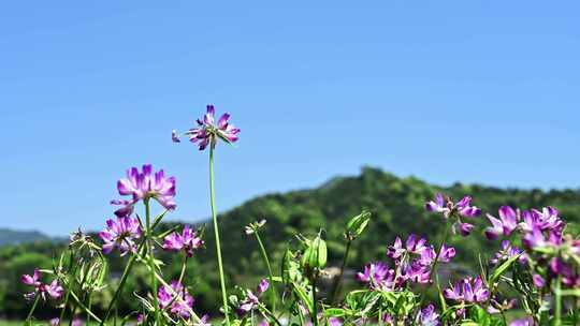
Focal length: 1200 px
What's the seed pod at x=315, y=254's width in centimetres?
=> Approximately 0.8 cm.
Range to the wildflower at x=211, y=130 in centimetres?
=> About 51.2 cm.
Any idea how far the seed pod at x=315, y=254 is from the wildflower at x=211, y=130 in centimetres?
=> The distance is about 10.8 cm.
